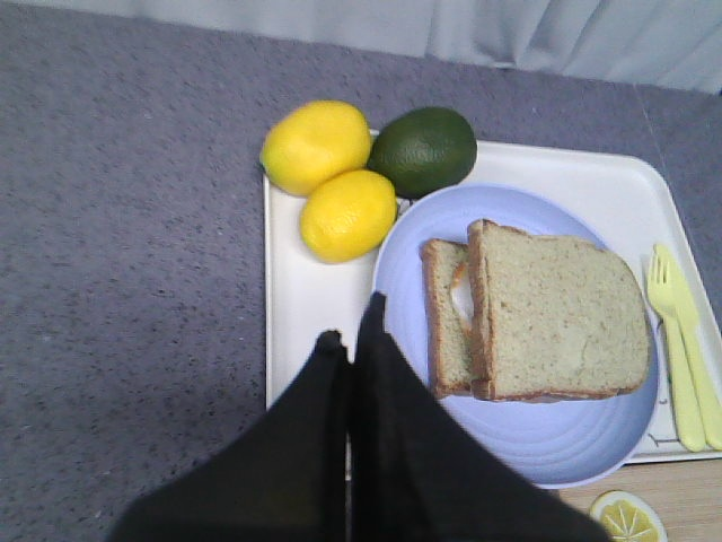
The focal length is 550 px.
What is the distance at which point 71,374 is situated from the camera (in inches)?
13.27

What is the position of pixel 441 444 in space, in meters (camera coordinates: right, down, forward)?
(0.011, 0.027, 0.077)

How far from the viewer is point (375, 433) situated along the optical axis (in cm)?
9.0

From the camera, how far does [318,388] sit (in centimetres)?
9.5

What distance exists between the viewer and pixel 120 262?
0.38 m

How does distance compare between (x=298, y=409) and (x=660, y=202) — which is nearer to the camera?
(x=298, y=409)

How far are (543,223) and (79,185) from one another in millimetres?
360

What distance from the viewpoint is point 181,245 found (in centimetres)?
39.1

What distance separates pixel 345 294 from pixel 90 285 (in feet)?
0.56

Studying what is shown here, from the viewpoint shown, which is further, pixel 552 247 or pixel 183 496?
pixel 552 247

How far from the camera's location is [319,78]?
0.49m

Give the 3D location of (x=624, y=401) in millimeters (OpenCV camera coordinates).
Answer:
(188, 111, 400)

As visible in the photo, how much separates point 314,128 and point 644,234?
1.051ft

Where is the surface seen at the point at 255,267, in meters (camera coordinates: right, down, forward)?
(-0.077, 0.015, 0.398)

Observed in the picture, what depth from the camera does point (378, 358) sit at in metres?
0.11

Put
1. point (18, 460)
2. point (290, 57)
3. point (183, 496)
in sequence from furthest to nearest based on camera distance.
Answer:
point (290, 57) > point (18, 460) > point (183, 496)

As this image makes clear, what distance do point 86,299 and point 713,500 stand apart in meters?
0.45

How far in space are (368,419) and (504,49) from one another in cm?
50.3

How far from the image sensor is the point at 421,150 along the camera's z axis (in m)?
0.41

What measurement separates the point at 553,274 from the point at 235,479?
34.3cm

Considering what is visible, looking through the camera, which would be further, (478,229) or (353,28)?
(353,28)

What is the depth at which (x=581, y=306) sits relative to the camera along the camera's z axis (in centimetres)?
37.8

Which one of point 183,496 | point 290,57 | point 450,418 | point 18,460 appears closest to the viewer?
point 183,496
